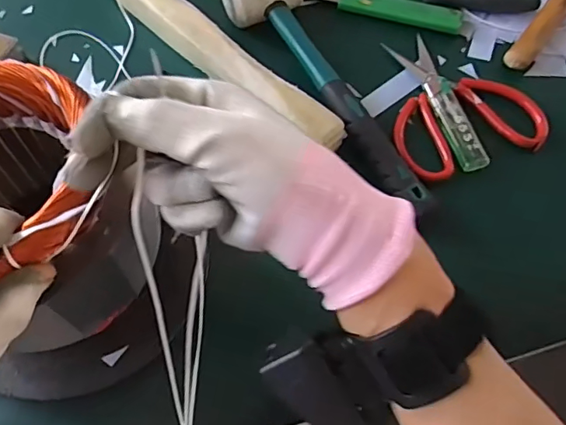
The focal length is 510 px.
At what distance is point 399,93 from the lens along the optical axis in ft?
1.50

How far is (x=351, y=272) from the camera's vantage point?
225 mm

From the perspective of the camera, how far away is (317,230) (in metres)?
0.22

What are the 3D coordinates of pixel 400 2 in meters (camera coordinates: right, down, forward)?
(0.112, -0.201, 0.497)

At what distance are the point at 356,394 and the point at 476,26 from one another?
0.39 meters

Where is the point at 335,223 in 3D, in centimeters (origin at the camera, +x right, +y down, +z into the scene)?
(2.2, 0.4, 21.5)

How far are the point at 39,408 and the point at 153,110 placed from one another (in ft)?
0.79

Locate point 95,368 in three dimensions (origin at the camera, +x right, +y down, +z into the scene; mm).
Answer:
(-124, 103, 333)

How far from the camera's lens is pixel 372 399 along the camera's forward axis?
0.25 m

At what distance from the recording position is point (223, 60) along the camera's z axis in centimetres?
42.8

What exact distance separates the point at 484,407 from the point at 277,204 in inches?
4.78

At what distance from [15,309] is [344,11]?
407 mm

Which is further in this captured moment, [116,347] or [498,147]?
[498,147]

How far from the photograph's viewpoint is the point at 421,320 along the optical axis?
0.727 feet

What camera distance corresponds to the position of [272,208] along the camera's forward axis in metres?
0.21

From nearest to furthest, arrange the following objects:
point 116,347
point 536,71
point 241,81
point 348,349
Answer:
point 348,349 < point 116,347 < point 241,81 < point 536,71

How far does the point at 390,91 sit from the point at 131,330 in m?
0.29

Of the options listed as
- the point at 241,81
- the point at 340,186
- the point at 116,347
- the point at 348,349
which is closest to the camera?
the point at 340,186

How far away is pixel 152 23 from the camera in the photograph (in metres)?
0.45

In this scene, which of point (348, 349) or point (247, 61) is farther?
point (247, 61)

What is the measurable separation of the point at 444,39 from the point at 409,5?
1.85 inches

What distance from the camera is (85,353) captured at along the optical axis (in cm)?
33.3

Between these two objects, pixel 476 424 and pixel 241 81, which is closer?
pixel 476 424
